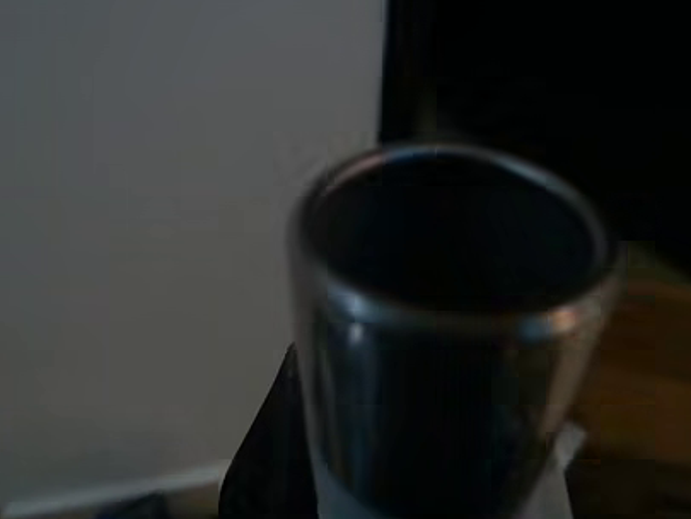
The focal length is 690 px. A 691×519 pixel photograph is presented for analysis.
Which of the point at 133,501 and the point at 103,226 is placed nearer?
the point at 103,226

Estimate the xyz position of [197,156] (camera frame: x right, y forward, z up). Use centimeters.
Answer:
(-10.8, 48.3, 7.4)

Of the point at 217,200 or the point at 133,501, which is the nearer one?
the point at 217,200

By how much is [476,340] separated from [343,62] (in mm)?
424

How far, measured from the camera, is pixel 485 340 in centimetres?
6.6

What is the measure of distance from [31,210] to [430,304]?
0.463 meters

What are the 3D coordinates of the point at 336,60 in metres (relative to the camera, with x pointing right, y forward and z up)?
(-0.007, 0.463, 0.135)

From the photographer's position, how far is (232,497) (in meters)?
0.072

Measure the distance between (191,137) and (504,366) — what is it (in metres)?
0.434

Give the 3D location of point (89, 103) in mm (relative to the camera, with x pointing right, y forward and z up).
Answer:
(-168, 435, 102)

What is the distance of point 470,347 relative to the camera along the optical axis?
2.61 inches

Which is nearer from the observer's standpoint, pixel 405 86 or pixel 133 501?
pixel 405 86

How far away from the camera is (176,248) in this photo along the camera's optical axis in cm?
53.2

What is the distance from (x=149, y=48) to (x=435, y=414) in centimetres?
40.6

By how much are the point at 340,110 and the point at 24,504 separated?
54.6cm

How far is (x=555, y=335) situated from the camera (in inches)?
2.74

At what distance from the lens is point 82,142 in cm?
45.2

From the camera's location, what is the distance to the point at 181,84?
444 millimetres

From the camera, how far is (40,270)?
0.511 meters

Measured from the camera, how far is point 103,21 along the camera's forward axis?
403mm

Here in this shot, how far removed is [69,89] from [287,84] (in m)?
0.142
